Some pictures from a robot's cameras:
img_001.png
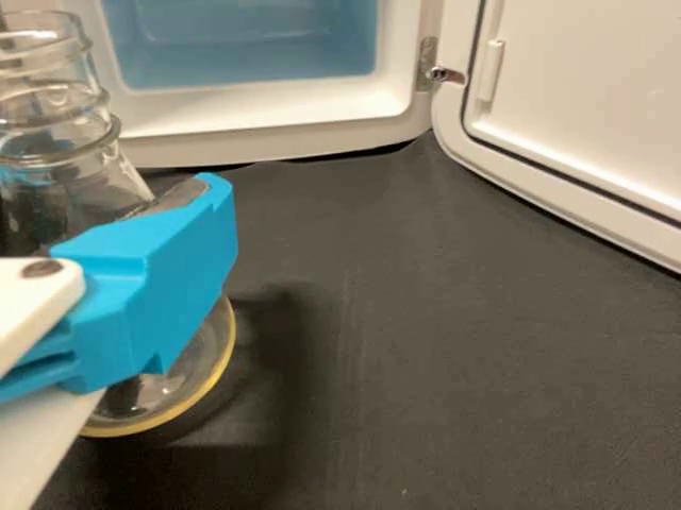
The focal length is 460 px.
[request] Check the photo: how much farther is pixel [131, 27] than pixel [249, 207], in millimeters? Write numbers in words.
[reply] One hundred thirty-nine millimetres
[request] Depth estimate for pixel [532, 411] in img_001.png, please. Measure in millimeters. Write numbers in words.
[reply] One hundred eighty-two millimetres
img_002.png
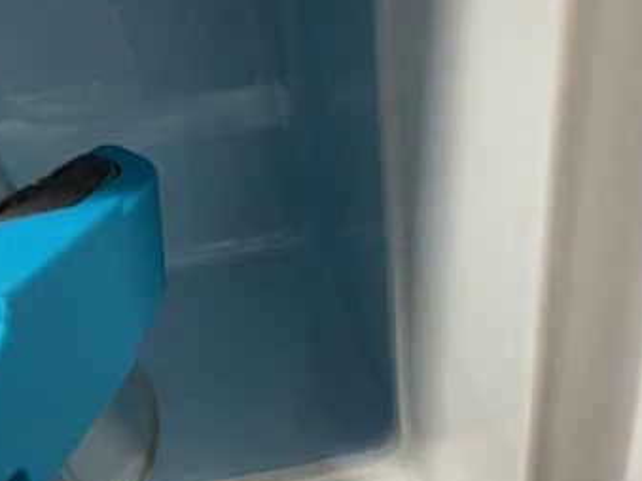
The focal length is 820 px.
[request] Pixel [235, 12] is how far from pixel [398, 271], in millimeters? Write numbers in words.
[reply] One hundred thirty-eight millimetres
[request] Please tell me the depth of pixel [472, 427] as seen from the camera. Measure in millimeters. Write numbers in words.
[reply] One hundred sixty-five millimetres
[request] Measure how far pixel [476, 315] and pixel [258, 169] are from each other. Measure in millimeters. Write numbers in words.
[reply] One hundred ninety-four millimetres
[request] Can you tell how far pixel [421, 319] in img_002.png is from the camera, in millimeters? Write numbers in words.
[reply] One hundred ninety millimetres
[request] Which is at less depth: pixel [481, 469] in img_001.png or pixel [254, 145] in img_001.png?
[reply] Pixel [481, 469] in img_001.png
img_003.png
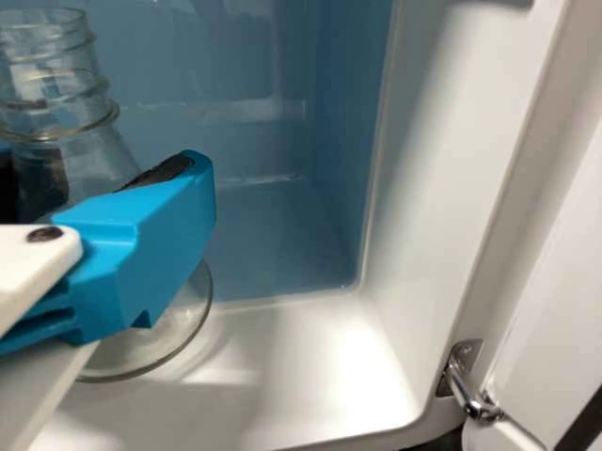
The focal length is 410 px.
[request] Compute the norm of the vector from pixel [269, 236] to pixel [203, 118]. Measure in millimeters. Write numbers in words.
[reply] One hundred two millimetres
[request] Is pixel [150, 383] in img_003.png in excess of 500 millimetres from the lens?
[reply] No
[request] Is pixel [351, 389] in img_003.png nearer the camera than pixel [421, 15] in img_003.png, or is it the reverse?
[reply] Pixel [421, 15] in img_003.png
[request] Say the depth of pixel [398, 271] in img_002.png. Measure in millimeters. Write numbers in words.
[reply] Two hundred six millimetres
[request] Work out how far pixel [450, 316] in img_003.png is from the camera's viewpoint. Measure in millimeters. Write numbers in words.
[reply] One hundred forty-four millimetres
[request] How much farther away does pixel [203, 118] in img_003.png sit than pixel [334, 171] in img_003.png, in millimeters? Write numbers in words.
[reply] Forty-one millimetres
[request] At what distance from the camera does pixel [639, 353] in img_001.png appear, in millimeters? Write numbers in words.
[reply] Two hundred two millimetres
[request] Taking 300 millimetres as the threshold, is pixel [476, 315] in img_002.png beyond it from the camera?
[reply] No
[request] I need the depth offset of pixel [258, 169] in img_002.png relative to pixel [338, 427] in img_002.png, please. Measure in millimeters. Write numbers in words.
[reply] Eighty-four millimetres
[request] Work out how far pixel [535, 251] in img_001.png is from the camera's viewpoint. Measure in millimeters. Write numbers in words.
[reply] Two hundred fifty-six millimetres
